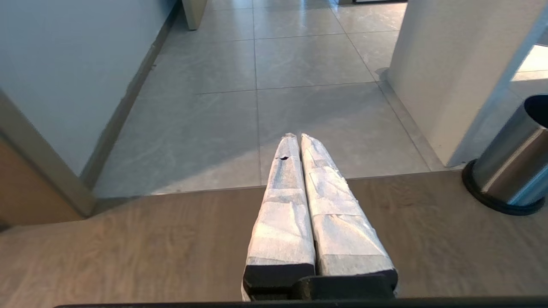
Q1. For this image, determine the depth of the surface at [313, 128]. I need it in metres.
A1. about 1.173 metres

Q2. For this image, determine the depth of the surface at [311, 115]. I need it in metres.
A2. about 1.236 metres

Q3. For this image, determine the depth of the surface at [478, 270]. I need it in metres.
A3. about 0.742 metres

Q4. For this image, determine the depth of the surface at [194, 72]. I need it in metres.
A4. about 1.537 metres

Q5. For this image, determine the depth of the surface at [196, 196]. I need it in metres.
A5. about 0.945 metres

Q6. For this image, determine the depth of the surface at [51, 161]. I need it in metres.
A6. about 0.767 metres

